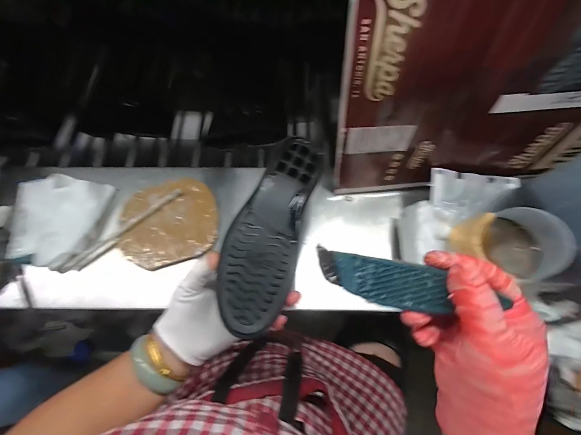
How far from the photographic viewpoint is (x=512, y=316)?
17.7cm

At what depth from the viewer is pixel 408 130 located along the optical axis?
334 millimetres

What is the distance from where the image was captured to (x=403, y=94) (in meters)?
0.293

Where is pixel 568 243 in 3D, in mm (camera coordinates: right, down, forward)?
(292, 28, 282)

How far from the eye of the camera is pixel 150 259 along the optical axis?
0.406 meters

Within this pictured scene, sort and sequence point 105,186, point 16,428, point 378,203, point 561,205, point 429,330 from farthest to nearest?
point 378,203 > point 105,186 > point 561,205 > point 16,428 > point 429,330

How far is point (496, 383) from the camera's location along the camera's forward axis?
6.39 inches

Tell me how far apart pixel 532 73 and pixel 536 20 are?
60mm

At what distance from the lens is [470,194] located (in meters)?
0.402

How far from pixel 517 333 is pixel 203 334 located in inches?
10.45

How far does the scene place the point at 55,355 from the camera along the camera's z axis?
655 mm

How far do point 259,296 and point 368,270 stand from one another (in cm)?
12.0

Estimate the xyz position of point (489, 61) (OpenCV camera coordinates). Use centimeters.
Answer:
(19.4, -15.2, 26.2)

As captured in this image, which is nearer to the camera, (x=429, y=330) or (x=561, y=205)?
(x=429, y=330)

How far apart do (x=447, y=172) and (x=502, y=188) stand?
0.298ft

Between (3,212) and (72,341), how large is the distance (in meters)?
0.408

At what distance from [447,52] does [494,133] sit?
0.485ft

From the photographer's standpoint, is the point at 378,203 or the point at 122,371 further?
the point at 378,203

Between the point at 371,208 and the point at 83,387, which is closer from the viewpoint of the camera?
the point at 83,387

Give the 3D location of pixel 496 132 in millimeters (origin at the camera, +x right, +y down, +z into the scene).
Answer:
(262, -108, 341)

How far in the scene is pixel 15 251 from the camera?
0.385 m

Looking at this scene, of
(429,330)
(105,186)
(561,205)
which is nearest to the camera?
(429,330)

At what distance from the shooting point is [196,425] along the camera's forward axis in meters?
0.220
